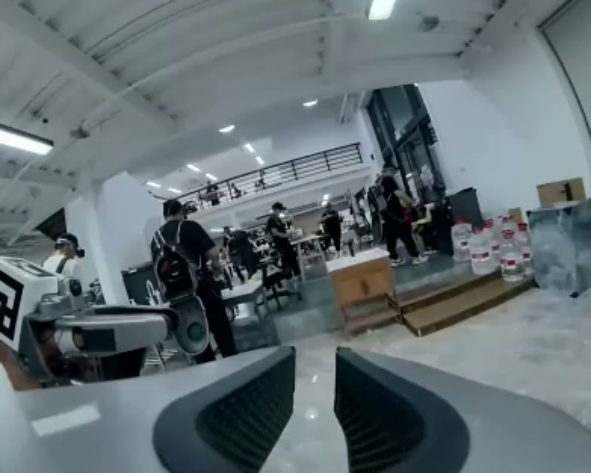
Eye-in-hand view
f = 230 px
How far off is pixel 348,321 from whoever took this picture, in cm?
It's about 242.7 cm away.
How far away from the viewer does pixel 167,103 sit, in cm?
Its depth is about 227.0 cm.
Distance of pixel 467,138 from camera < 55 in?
no
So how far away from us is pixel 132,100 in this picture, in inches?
Roughly 71.6 in.
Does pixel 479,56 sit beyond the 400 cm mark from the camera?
no
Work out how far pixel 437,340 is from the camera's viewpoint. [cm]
The depth is 164.3 cm.
